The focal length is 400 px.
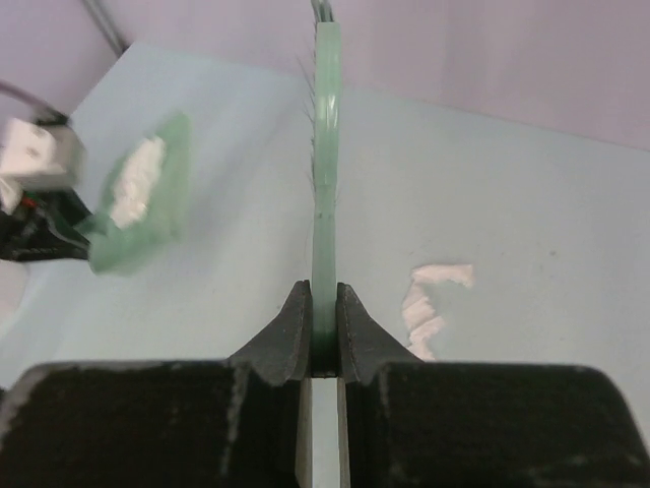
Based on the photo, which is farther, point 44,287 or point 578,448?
point 44,287

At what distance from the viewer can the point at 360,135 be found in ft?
2.292

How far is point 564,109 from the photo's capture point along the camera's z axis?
63.2 centimetres

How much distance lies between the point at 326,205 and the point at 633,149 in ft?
2.298

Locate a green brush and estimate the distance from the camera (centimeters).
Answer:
(326, 153), 16.6 centimeters

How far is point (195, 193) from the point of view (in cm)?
67.5

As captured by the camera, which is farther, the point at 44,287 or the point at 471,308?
the point at 44,287

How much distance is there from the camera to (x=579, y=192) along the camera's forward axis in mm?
612

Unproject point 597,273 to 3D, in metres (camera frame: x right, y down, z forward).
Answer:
(0.378, 0.038, 0.554)

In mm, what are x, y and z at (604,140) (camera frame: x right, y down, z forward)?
(456, -175, 650)

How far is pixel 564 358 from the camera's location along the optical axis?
511 millimetres

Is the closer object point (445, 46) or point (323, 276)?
point (323, 276)

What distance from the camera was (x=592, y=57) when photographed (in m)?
0.550

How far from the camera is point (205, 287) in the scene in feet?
1.963

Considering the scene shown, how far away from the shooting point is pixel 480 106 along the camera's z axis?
68.7 cm

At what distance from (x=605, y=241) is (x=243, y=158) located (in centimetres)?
58.9

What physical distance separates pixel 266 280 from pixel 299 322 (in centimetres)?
49.9

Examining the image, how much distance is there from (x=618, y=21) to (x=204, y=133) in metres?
0.648
